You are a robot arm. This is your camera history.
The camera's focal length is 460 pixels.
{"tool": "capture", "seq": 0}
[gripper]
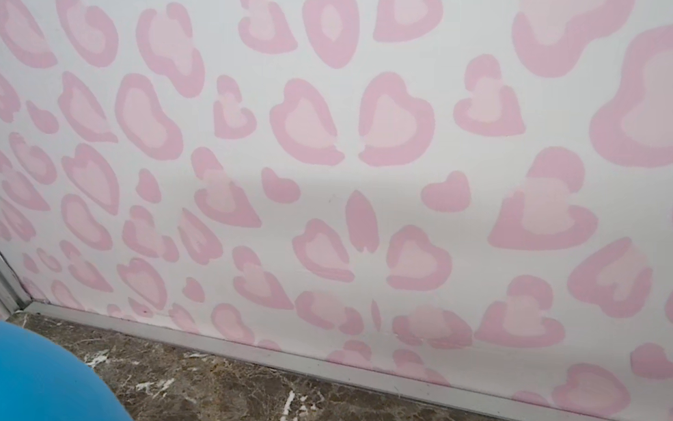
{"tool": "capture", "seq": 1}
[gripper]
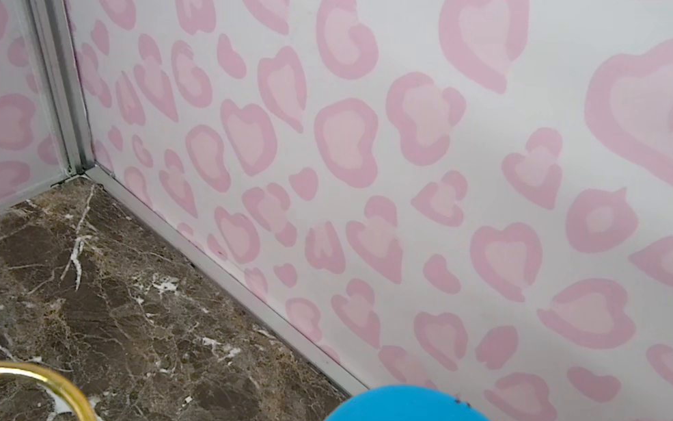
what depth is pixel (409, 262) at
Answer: 41.5 cm.
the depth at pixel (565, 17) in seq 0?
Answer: 26.5 cm.
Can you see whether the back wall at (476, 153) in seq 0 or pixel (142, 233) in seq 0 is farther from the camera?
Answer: Pixel (142, 233) in seq 0.
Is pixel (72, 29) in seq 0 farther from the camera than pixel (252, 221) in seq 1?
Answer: No.
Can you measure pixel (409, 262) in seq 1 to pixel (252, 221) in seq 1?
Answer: 20.2 cm.
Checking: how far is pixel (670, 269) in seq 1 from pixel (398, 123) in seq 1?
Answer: 20.9 cm.
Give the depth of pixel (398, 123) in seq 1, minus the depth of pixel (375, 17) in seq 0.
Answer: 6.1 cm.
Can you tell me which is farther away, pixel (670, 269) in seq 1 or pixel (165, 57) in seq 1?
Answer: Pixel (165, 57) in seq 1.
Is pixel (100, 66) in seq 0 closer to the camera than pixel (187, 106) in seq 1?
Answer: Yes.
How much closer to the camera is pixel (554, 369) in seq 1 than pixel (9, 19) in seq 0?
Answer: 7.3 cm.
